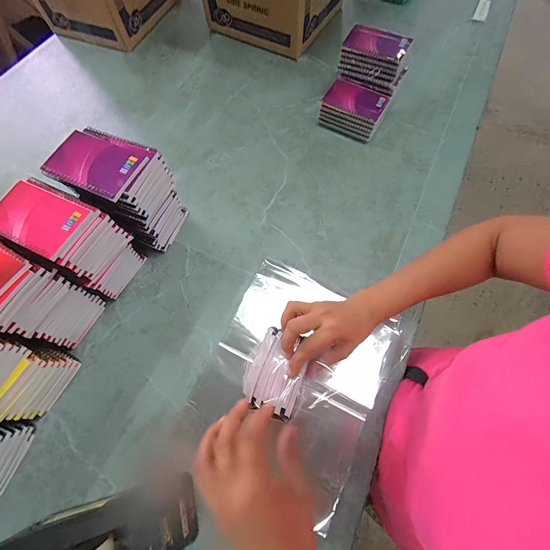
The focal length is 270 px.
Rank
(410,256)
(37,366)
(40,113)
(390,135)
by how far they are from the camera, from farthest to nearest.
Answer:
(40,113) > (390,135) > (410,256) > (37,366)

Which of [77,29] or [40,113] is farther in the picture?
[77,29]

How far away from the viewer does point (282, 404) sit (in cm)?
30.7

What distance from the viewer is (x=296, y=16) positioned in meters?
0.666

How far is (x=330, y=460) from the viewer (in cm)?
40.0

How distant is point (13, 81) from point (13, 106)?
0.111 m

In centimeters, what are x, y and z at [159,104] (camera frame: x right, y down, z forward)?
(-29.7, -44.0, 70.5)

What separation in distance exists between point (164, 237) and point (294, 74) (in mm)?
561

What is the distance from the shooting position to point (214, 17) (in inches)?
30.83

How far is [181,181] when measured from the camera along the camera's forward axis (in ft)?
1.966

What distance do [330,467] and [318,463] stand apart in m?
0.017

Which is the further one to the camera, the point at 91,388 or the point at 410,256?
the point at 410,256

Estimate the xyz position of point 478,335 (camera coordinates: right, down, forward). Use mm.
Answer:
(840, 250, 1129)

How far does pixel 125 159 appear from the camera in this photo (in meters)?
0.386

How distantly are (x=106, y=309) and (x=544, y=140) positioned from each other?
2934mm

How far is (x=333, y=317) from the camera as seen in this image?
0.310 m

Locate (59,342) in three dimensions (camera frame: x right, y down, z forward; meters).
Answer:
(-0.343, 0.107, 0.435)

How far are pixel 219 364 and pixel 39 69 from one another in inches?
40.16

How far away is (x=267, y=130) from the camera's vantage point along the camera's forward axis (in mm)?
648

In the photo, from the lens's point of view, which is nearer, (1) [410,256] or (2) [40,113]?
(1) [410,256]

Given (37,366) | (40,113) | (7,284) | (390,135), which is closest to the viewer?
(7,284)

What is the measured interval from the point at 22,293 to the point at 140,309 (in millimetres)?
168

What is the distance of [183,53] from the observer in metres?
0.780
